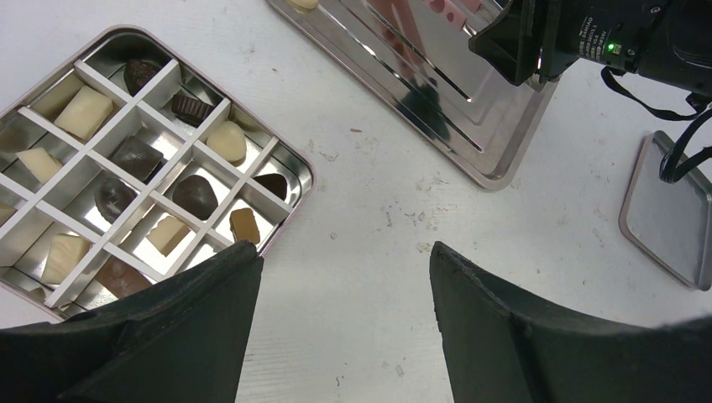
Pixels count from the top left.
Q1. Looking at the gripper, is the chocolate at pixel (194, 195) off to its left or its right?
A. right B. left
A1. B. left

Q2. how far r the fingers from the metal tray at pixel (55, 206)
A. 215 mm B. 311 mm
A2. A. 215 mm

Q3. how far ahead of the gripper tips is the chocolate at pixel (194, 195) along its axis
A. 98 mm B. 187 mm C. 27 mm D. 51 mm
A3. A. 98 mm

